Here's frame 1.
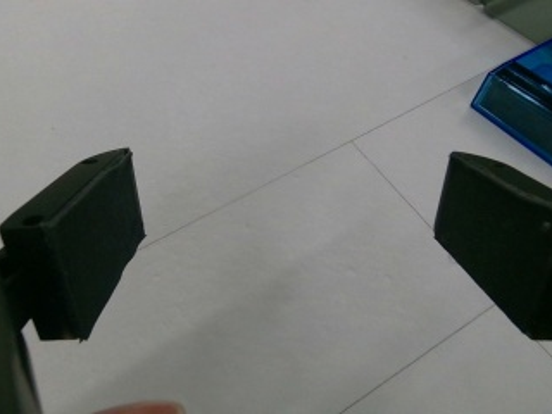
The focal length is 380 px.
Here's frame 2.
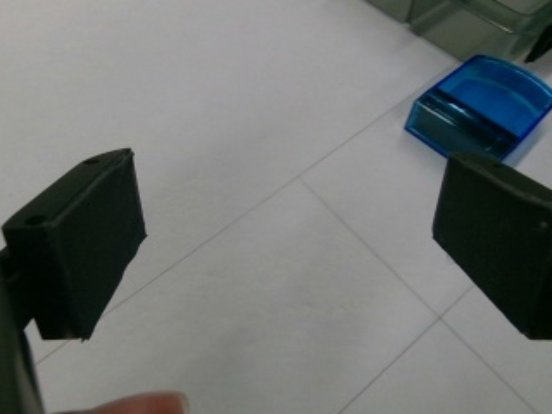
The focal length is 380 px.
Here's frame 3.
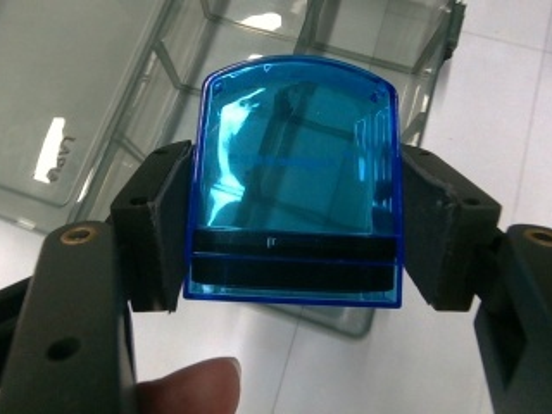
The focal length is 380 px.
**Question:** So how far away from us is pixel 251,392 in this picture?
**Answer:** 7.2 in

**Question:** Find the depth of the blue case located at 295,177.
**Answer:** 3.3 in

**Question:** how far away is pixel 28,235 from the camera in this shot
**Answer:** 7.8 in

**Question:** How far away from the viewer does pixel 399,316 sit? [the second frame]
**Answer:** 6.4 in

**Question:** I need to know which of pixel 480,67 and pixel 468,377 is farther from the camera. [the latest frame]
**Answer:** Pixel 480,67

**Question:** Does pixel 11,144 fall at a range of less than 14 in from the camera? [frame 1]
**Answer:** Yes

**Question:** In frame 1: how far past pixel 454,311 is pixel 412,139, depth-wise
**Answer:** 1.7 in

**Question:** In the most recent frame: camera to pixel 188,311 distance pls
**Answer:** 7.5 in

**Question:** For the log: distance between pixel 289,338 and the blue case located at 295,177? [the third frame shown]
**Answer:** 5.0 in

